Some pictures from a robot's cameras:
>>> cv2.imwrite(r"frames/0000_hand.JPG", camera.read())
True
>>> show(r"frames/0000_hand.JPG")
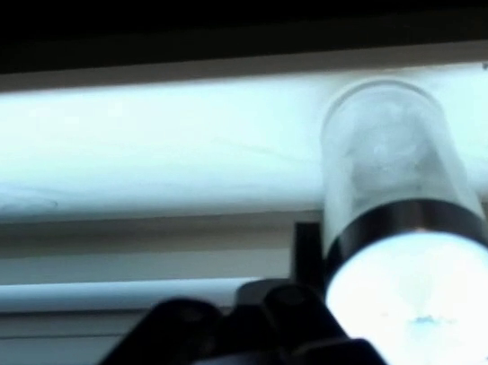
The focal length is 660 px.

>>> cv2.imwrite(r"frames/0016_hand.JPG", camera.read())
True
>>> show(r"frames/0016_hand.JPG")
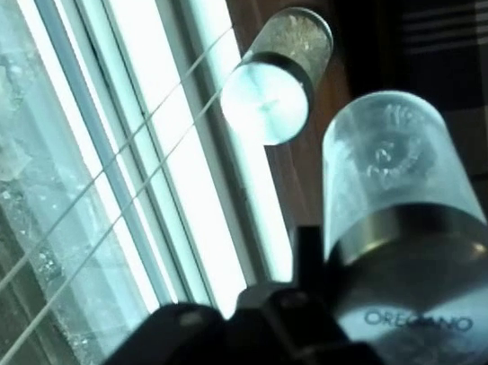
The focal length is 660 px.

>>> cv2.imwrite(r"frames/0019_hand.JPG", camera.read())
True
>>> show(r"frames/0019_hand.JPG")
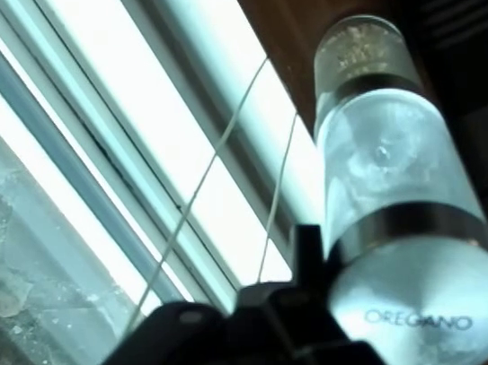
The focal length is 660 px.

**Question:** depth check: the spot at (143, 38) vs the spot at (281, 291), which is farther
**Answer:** Looks like the spot at (143, 38).

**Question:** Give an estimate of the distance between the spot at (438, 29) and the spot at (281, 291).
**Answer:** About 43.3 cm, straight-line.

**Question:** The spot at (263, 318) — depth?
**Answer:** I'd say 12.2 cm.

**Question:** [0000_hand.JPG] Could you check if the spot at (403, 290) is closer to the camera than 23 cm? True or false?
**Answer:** true

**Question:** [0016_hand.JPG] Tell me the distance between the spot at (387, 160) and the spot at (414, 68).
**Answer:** It comes to 46.2 cm.

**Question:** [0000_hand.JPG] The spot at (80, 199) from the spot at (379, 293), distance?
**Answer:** Looks like 14.5 cm.

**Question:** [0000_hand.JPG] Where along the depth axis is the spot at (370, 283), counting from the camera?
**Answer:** The spot at (370, 283) sits about 14.1 cm away.

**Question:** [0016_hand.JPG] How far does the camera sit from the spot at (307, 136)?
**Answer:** Around 42.4 cm.

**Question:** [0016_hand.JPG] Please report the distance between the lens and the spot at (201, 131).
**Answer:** About 48.4 cm from the camera.

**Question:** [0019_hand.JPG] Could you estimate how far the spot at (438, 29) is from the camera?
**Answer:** 50.9 cm or so.

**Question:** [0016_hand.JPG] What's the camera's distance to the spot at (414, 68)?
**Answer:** I'd estimate 60.4 cm.

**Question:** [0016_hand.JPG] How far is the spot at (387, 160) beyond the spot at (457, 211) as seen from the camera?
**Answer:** It's 2.3 cm deeper.

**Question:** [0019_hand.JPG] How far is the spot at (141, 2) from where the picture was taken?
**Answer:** I'd say 34.8 cm.

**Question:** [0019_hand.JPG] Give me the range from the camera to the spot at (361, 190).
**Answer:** Looks like 15.9 cm.

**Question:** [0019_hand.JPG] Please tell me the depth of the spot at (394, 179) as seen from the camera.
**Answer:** Close to 15.8 cm.

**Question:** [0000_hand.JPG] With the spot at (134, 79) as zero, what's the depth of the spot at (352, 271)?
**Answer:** Something like -8.7 cm.

